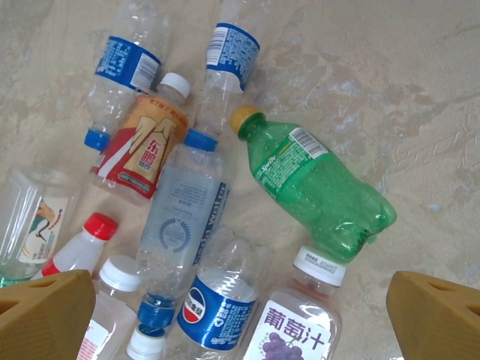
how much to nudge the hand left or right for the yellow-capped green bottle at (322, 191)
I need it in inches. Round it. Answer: That's 2 inches right.
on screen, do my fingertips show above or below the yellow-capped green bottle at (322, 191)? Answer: The fingertips appear below the yellow-capped green bottle at (322, 191) in the image.
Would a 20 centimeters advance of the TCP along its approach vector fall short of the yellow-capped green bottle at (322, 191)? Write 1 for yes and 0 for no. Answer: 0
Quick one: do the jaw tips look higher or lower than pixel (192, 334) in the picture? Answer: In the picture, the jaw tips appear higher than pixel (192, 334).
